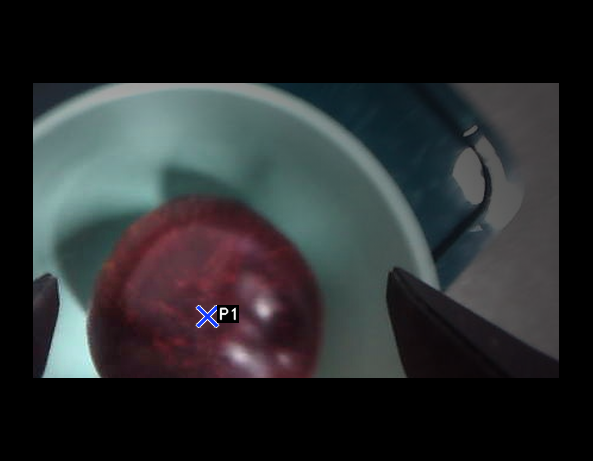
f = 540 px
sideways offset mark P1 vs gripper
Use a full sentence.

To line the gripper up with mark P1, it needs to move 0.005 m to the left.

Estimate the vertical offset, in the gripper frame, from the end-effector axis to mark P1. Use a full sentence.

In the gripper frame, the vertical correction needed to align with mark P1 is 0.010 m down.

